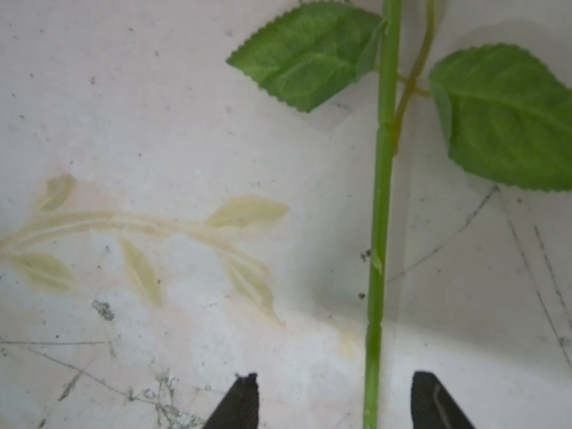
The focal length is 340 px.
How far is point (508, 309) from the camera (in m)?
0.11
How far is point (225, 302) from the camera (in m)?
0.12
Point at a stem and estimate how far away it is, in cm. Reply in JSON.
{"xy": [385, 115], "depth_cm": 10.3}
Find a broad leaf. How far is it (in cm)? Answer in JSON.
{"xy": [526, 134], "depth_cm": 8.6}
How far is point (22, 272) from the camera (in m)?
0.14
